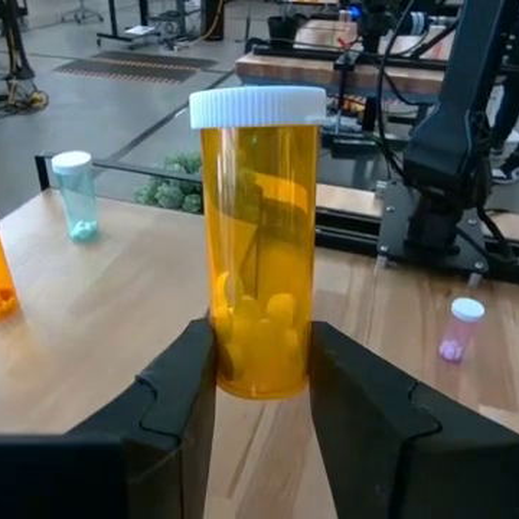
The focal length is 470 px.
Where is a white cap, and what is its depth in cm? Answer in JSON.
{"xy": [258, 107], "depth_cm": 8.3}
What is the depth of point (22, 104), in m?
3.72
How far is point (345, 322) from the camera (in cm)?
49.2
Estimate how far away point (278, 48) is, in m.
1.64
